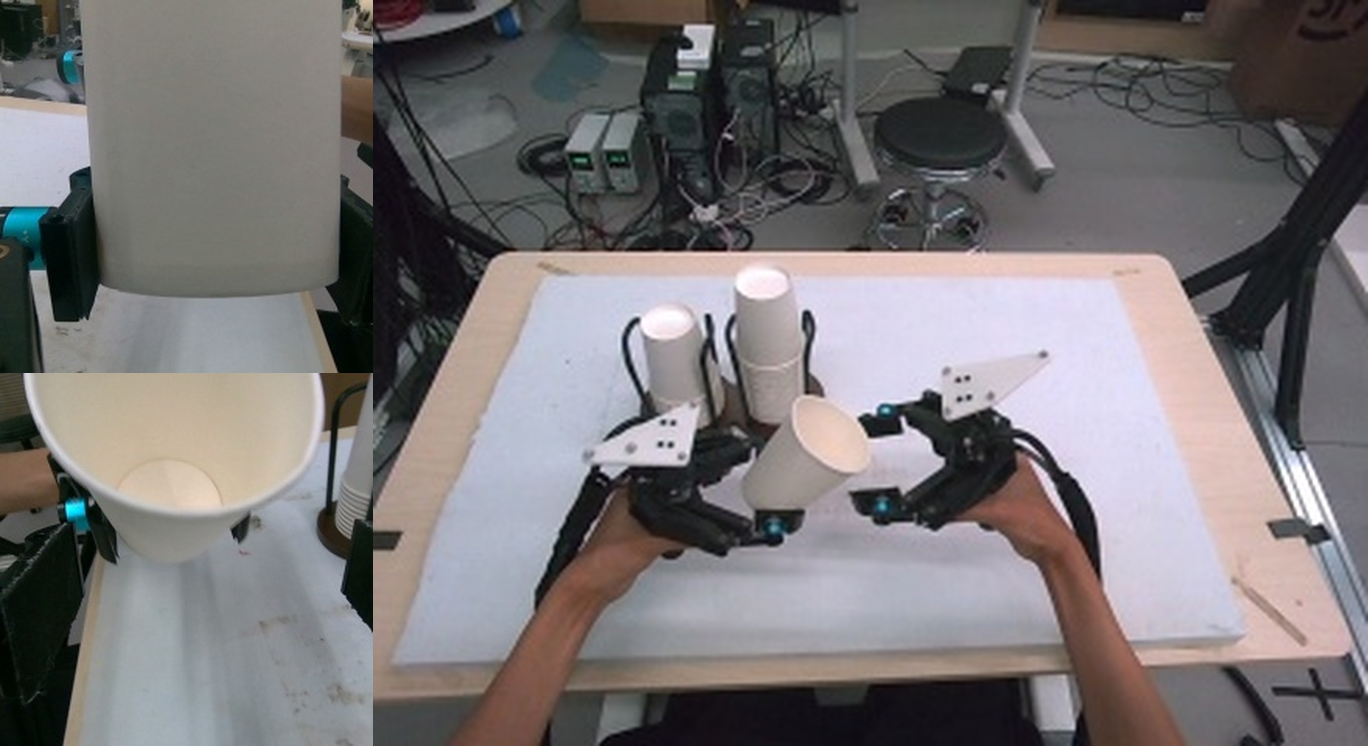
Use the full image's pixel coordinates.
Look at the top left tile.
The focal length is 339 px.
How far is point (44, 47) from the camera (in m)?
3.739
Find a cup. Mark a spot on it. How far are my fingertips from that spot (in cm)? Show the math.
Where the fingertips would meet: pixel (202, 209), depth ≈ 11.4 cm
Cup: pixel (213, 148), depth ≈ 6.9 cm
Ahead = object depth - fingertip depth = 6.9 - 11.4 = -4.5 cm
Right of the fingertips ≈ -0.2 cm
Down from the fingertips ≈ -1.5 cm
Total distance = √(ahead² + right² + down²) = √((-4.5)² + (-0.2)² + (-1.5)²) = 4.7 cm
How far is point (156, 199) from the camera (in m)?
0.072
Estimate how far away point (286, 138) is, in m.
0.070
